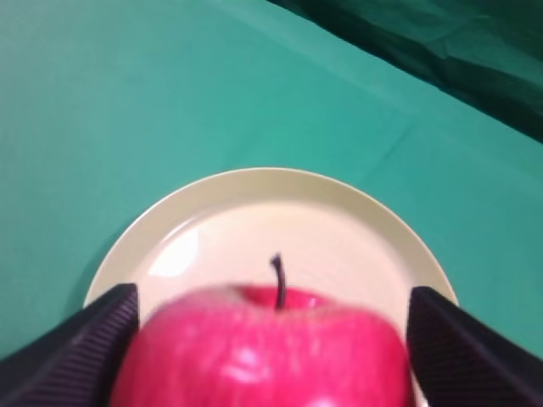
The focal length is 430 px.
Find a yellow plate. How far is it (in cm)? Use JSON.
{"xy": [255, 220], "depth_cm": 27.0}
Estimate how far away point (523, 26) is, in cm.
33.4
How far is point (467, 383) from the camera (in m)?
0.092
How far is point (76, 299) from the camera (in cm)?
23.6
